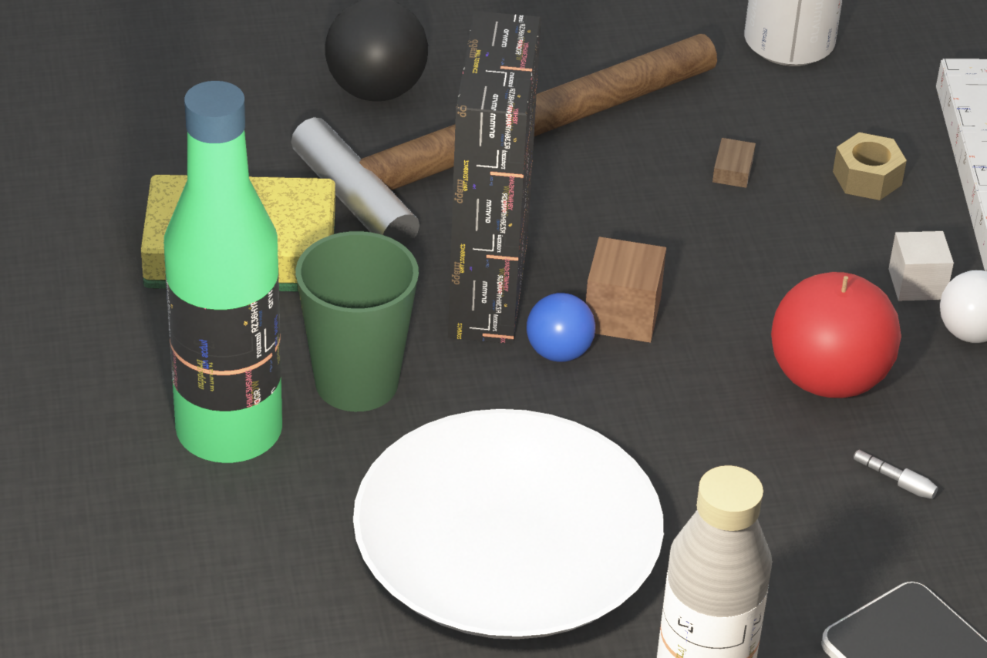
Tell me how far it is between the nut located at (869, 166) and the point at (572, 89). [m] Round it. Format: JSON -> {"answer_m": 0.2}
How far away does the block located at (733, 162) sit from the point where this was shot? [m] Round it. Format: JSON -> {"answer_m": 1.6}
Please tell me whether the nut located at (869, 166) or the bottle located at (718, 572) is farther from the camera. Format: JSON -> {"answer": "nut"}
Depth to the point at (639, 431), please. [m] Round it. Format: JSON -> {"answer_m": 1.5}
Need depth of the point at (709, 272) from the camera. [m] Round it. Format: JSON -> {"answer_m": 1.6}
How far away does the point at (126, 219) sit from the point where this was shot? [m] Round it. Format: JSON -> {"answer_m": 1.6}
